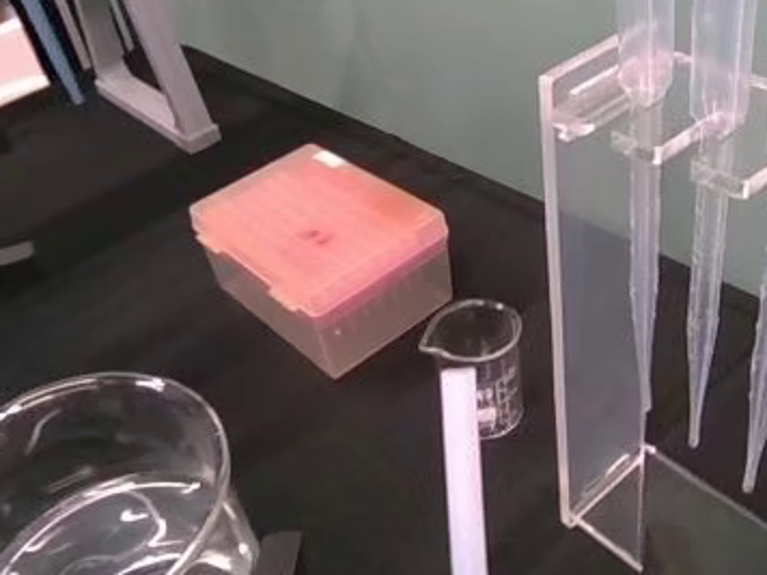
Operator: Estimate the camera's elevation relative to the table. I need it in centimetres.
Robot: Roughly 28.6 cm.
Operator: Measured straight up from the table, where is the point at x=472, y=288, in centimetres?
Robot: Roughly 0.0 cm.
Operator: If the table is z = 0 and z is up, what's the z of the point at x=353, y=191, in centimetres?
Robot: Roughly 5.3 cm.
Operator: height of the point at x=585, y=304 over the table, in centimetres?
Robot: Roughly 10.6 cm.
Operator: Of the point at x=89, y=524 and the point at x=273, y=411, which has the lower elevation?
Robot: The point at x=273, y=411.
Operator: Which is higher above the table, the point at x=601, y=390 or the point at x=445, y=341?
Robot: The point at x=601, y=390.
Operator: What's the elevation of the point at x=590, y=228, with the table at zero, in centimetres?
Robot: Roughly 13.5 cm.
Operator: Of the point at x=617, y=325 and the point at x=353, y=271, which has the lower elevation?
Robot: The point at x=353, y=271.
